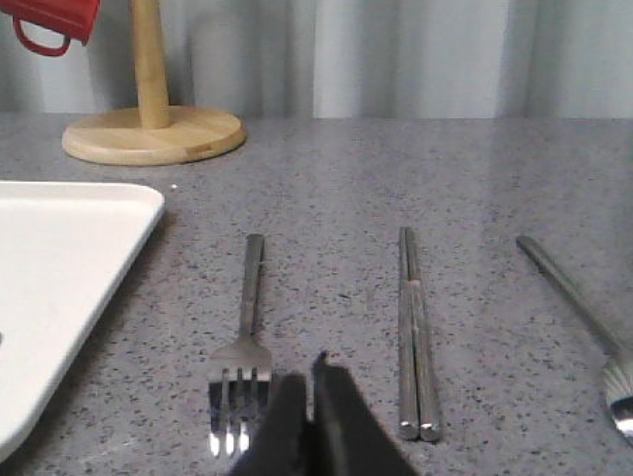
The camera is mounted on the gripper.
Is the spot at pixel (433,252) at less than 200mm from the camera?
no
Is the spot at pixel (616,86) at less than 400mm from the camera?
no
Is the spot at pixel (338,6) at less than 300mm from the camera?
no
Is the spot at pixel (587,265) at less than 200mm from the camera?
no
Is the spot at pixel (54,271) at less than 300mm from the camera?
no
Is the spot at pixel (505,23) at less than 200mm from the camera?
no
